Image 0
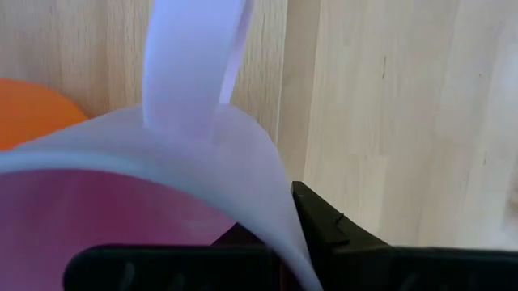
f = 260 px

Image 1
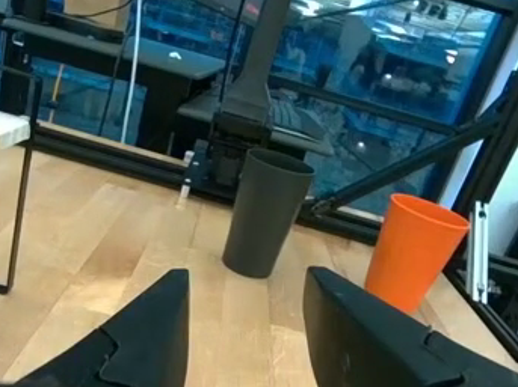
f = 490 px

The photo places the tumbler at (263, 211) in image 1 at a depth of 53 centimetres.
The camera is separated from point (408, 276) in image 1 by 57 centimetres.
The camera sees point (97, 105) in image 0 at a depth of 30 centimetres.
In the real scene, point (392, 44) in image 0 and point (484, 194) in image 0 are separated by 21 centimetres, point to point.
